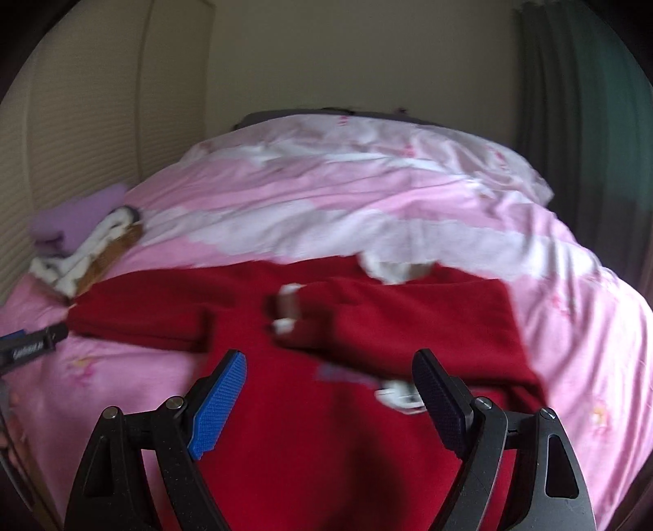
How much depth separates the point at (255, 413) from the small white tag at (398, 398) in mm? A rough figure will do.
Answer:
29 mm
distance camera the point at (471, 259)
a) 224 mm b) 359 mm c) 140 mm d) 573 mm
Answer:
b
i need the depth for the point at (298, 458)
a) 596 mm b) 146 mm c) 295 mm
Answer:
b
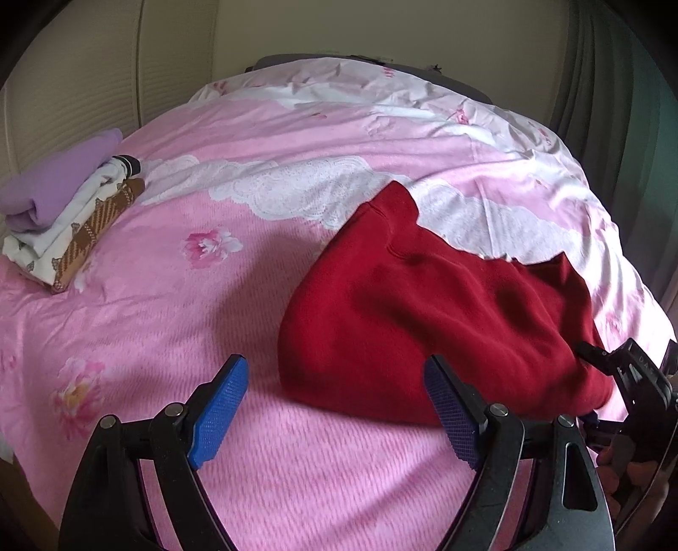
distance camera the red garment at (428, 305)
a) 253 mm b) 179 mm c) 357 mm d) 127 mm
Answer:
b
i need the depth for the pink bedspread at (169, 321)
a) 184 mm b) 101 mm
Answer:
a
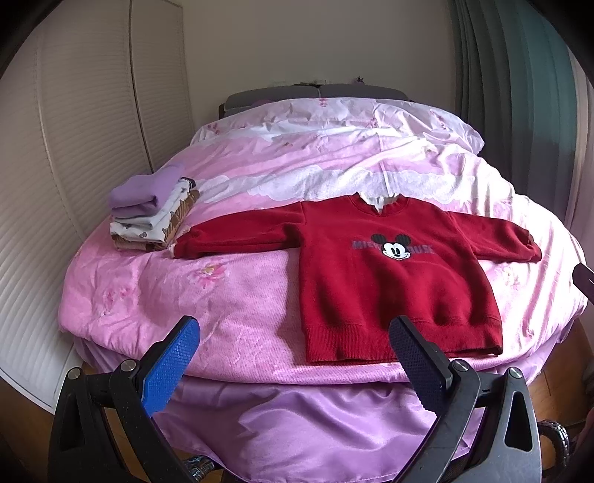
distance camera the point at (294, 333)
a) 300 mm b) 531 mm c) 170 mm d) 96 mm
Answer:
a
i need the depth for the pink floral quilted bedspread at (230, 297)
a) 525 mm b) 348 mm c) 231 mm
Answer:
b
